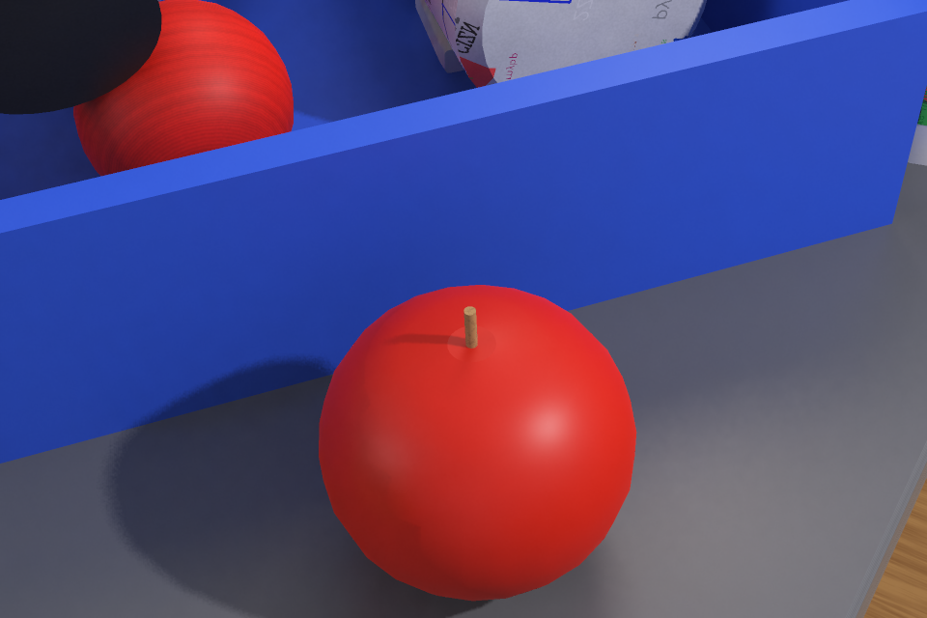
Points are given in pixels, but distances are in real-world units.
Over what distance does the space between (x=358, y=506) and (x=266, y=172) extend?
81 millimetres

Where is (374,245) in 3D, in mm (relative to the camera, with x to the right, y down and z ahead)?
(-22, -16, 349)

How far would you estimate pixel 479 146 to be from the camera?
337 millimetres

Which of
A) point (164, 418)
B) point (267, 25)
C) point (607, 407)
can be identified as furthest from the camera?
point (267, 25)

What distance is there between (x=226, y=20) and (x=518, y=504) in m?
0.17

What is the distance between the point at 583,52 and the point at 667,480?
0.13 meters

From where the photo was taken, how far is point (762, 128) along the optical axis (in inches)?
14.31

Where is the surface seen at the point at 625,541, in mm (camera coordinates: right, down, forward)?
(39, 56, 338)

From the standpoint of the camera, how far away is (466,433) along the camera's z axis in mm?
285

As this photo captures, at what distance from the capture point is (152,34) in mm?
362

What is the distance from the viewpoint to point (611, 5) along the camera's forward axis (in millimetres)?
399

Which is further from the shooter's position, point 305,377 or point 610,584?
point 305,377

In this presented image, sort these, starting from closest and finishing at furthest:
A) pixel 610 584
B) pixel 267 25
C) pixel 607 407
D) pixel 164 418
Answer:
1. pixel 607 407
2. pixel 610 584
3. pixel 164 418
4. pixel 267 25

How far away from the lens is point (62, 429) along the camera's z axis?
36.0 cm

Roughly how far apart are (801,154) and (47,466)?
0.700ft

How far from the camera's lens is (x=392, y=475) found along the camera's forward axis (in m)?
0.29

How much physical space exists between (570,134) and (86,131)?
0.449 feet

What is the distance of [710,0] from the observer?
464 millimetres

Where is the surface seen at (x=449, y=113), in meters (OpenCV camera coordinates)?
(-0.003, -0.046, 0.333)

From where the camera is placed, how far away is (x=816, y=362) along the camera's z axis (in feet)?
1.23

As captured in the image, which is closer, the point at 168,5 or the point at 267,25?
the point at 168,5

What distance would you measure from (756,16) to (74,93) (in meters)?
0.20
